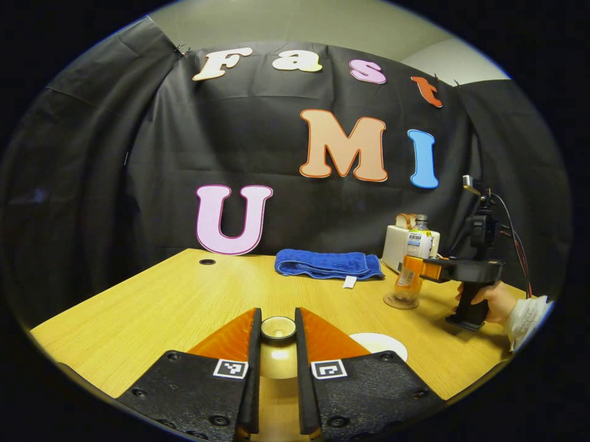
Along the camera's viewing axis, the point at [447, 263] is 22.3 centimetres out.
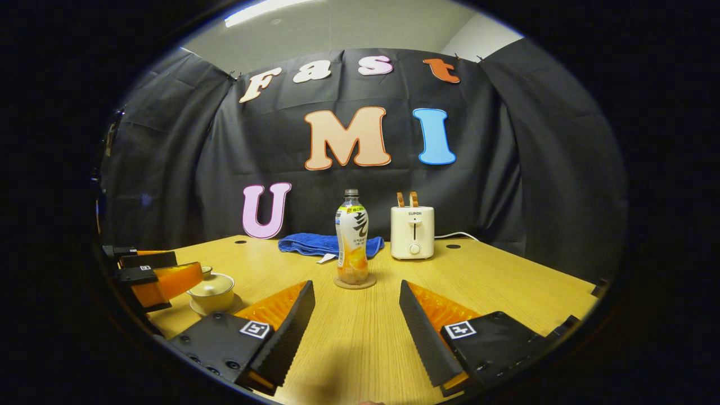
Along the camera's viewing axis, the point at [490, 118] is 60.5 centimetres out.
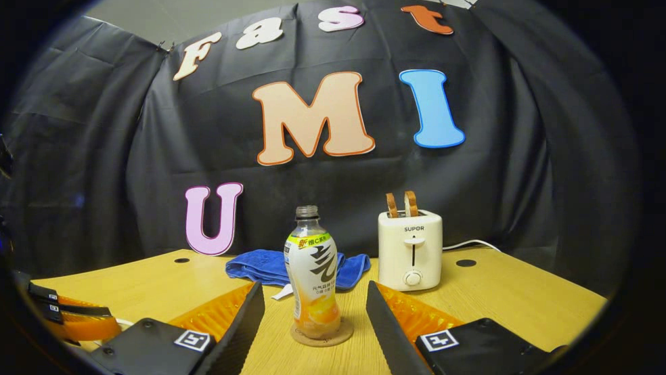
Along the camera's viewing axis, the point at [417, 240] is 35.5 centimetres out.
